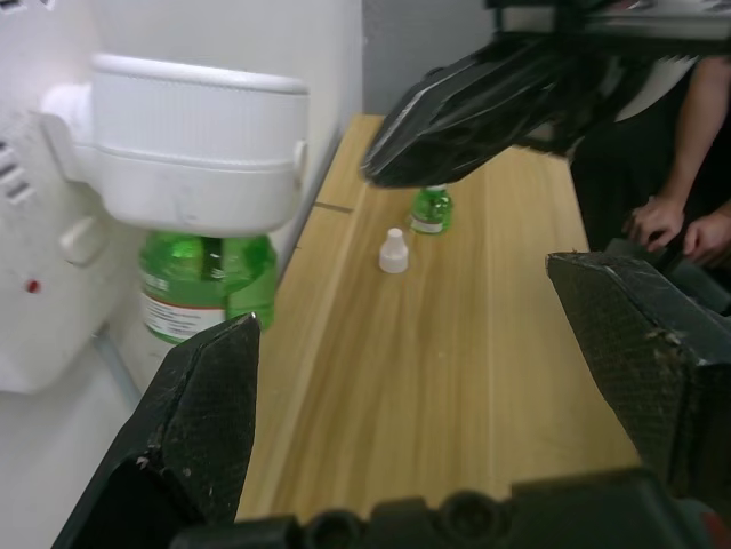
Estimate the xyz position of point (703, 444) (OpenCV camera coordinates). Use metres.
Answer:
(0.047, 0.024, 0.062)

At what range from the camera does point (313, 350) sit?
0.345m

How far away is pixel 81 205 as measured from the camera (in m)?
0.140

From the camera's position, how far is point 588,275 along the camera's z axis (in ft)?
0.287

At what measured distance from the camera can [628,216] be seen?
3.062 ft

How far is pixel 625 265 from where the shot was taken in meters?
0.083

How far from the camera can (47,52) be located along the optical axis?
118 millimetres

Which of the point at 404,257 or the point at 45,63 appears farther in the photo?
the point at 404,257

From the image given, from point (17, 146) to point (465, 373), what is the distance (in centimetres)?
30.8

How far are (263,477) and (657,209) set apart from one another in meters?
0.954

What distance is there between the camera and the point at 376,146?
0.122 metres

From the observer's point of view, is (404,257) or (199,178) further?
(404,257)

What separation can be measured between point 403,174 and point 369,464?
0.731ft

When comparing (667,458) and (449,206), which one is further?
(449,206)

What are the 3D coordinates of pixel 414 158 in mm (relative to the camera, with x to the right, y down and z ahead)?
(13, -30, 121)

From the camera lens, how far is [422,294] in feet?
1.327

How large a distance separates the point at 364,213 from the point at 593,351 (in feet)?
1.325

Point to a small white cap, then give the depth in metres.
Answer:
(393,251), 0.411 metres
